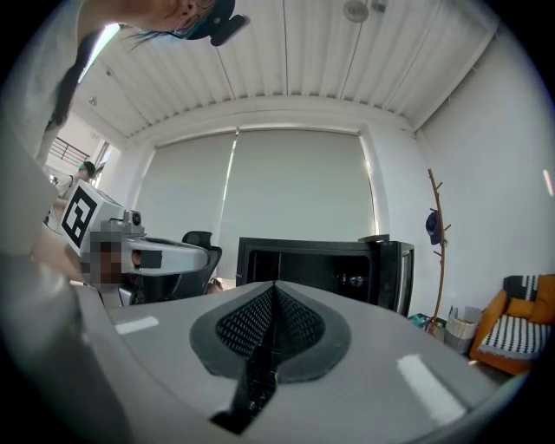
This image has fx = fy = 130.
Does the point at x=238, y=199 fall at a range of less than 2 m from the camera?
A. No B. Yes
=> B. Yes
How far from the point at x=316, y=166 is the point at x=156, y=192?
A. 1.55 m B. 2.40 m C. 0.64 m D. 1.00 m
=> B. 2.40 m
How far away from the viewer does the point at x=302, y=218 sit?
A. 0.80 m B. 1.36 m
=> B. 1.36 m
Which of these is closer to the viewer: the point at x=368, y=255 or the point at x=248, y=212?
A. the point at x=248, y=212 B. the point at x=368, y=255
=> B. the point at x=368, y=255
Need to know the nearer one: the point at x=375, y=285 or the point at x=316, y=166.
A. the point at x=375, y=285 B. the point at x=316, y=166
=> A. the point at x=375, y=285
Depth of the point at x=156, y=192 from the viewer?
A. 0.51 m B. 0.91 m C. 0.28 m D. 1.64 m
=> D. 1.64 m
